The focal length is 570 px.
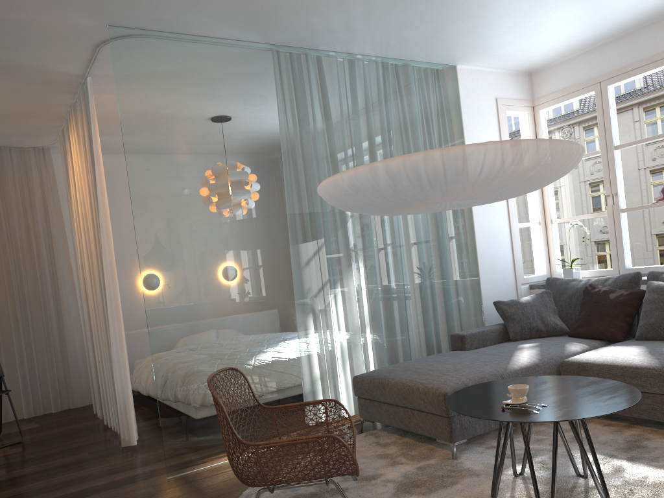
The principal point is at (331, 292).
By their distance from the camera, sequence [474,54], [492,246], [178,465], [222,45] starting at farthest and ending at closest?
[492,246]
[474,54]
[222,45]
[178,465]

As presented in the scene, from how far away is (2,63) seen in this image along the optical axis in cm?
381

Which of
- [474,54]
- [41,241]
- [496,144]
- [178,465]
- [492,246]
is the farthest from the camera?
[41,241]

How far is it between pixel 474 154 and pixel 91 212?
324cm

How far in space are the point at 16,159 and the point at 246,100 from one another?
3224 mm

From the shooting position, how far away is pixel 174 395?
3.59 metres

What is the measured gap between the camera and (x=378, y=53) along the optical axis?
4.45 meters

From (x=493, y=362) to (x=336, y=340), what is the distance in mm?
1135

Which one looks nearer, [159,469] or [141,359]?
[159,469]

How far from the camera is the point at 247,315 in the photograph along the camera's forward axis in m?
3.86

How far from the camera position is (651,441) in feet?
10.4

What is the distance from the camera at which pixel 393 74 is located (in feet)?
15.0

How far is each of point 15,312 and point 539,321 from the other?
4934mm

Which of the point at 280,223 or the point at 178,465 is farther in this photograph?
the point at 280,223

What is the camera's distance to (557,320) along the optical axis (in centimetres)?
451

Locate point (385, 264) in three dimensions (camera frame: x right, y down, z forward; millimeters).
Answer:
(418, -218, 4483)

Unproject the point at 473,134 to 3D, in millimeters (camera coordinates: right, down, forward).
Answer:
(1242, -1381, 5027)

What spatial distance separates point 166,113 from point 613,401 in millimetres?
2991

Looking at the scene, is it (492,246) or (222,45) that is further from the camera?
(492,246)

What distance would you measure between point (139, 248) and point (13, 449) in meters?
2.48

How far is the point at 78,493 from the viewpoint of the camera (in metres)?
3.48

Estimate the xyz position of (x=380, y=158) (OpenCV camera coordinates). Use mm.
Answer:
(384, -1047, 4493)

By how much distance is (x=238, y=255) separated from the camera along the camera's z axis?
384 cm
